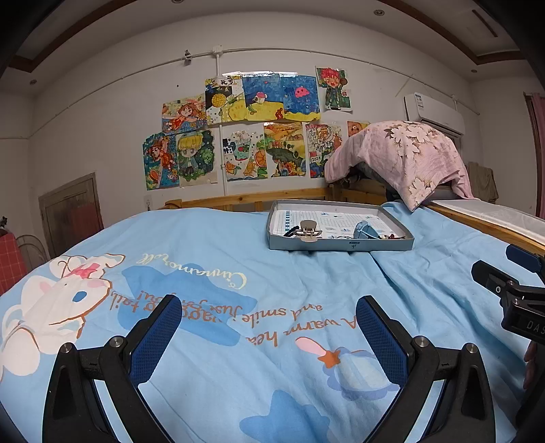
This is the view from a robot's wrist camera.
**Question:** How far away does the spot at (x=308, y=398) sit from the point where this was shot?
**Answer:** 0.141 m

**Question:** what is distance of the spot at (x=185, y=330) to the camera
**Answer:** 0.208 m

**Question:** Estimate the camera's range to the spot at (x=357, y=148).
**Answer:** 0.828 m

